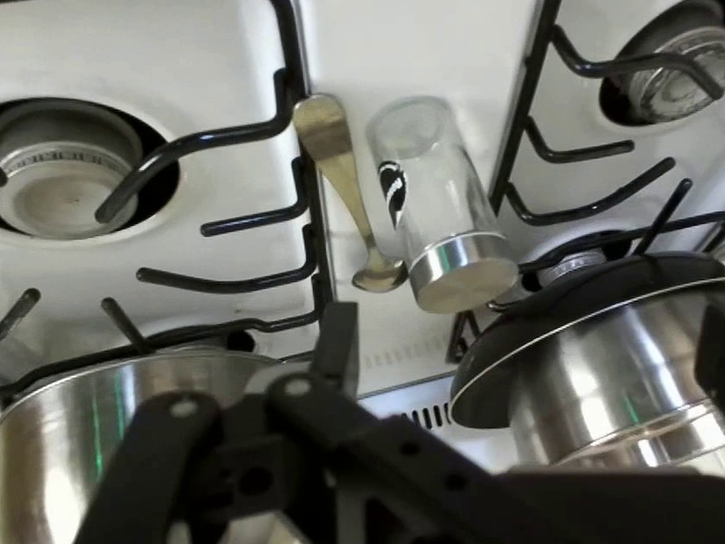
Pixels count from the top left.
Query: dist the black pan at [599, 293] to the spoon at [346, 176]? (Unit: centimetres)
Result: 18.9 cm.
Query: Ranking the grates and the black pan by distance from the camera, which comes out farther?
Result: The black pan.
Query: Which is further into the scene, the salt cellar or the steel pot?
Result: The steel pot.
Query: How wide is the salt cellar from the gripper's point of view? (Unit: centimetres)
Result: 4.4 cm.
